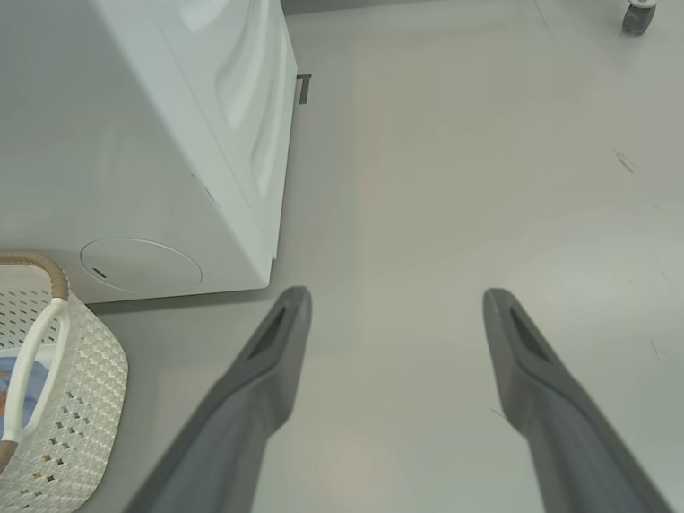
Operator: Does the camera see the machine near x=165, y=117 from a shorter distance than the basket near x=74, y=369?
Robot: Yep
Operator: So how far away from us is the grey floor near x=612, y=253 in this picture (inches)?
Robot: Approx. 18.2 in
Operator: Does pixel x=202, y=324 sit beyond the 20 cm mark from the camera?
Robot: Yep
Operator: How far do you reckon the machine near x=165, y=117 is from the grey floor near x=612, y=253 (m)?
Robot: Approx. 0.453 m
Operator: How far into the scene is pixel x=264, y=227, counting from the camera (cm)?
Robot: Approx. 47.9 cm
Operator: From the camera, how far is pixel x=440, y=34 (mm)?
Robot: Approx. 766 mm
